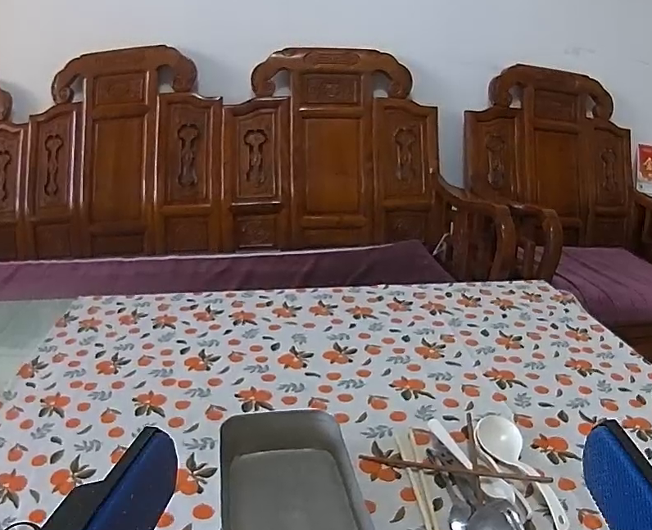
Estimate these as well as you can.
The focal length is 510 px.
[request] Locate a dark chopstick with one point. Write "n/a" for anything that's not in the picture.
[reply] (x=454, y=470)
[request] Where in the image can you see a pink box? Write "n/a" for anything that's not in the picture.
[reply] n/a
